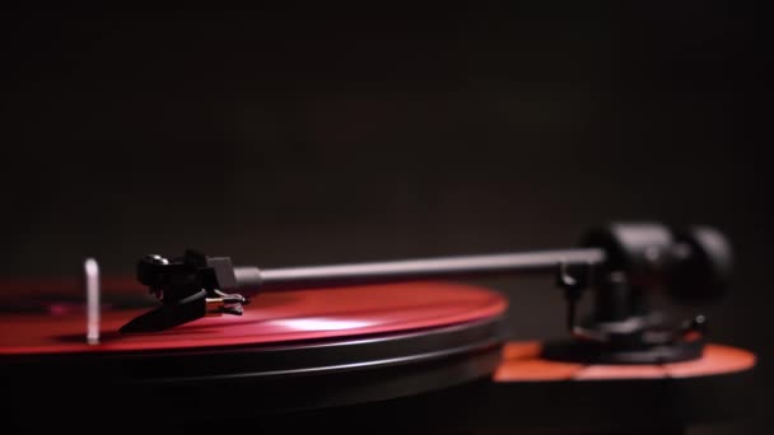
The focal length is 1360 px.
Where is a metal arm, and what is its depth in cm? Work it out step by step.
Position in the image: (413, 271)
Edge pixels: (237, 281), (604, 256)
Span in pixels = sqrt((604 - 237)^2 + (281 - 256)^2) = 368 px
Real span ≈ 15.5 cm
Depth = focal length * real span / span in pixels = 1360 * 15.5 / 368 = 57.3 cm
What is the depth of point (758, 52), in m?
0.821
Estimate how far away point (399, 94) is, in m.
0.799
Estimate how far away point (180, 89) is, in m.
0.769
